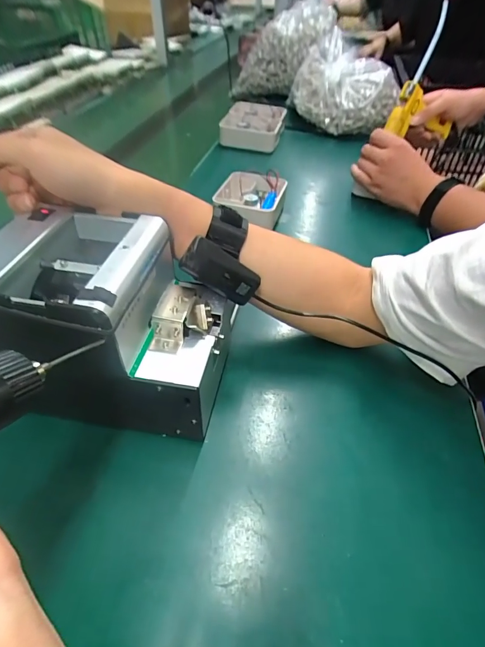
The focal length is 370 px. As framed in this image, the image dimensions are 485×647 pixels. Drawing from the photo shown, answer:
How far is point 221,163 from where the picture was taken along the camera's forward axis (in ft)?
3.018

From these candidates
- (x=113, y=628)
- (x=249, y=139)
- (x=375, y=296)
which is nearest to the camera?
(x=113, y=628)

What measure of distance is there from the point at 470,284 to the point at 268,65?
114.7 cm

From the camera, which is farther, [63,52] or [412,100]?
[63,52]

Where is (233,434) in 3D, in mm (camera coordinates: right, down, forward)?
(-8, 102, 335)

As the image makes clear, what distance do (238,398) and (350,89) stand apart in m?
0.881

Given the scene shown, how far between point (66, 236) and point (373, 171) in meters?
0.511

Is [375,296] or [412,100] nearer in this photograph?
[375,296]

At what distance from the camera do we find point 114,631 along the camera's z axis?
0.228 metres

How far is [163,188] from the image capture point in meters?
0.333

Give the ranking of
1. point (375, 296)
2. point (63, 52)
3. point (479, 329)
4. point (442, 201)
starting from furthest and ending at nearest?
point (63, 52)
point (442, 201)
point (375, 296)
point (479, 329)

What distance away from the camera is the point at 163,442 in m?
0.328

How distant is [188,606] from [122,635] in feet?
0.142

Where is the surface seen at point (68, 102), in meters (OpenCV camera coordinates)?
(-0.483, -0.610, 1.079)

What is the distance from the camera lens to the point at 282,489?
301mm

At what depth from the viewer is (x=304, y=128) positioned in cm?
95.5

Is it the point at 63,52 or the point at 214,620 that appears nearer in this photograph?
the point at 214,620

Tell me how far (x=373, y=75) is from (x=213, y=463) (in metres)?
0.995

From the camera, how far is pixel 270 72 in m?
1.168

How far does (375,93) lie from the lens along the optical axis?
91.2 centimetres

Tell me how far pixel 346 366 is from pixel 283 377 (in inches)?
2.73

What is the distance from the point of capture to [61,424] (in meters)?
0.338

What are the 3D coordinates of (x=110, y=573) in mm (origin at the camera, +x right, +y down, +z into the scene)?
(-92, 174, 250)
